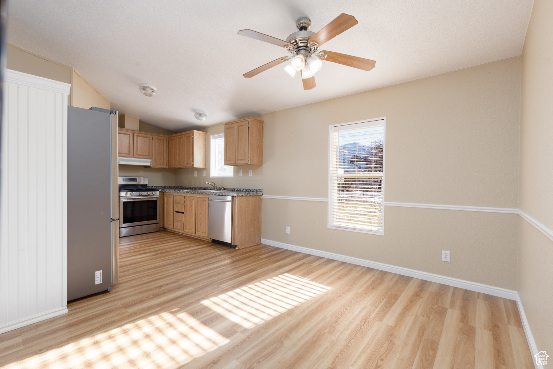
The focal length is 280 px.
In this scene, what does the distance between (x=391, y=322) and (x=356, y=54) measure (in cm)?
250

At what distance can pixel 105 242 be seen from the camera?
2631 millimetres

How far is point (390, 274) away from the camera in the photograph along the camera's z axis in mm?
3301

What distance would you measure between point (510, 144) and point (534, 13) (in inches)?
45.2

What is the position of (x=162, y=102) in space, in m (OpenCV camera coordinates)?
(-1.98, -1.42, 4.79)

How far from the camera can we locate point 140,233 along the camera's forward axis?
17.8 feet

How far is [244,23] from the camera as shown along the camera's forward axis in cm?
251

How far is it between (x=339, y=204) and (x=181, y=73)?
276cm

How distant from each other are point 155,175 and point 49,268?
14.9 ft

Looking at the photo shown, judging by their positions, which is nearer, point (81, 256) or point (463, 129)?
point (81, 256)

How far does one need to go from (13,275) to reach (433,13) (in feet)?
12.5

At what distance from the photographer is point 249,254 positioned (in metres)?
4.11

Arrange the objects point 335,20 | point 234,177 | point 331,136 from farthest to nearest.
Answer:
point 234,177, point 331,136, point 335,20

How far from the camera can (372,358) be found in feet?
6.07

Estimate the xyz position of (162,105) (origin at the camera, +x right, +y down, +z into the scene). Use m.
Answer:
(-2.05, -1.41, 4.96)

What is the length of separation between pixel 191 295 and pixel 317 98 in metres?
3.00

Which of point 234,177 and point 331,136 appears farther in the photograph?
point 234,177

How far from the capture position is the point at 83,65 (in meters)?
3.47

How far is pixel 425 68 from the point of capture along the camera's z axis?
2957 mm

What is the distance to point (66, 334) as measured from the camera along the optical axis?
2041 millimetres

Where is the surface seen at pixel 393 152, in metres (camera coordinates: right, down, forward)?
(1.43, -0.39, 3.38)

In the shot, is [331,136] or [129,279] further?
[331,136]

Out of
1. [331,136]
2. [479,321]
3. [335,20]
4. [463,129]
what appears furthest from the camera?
[331,136]
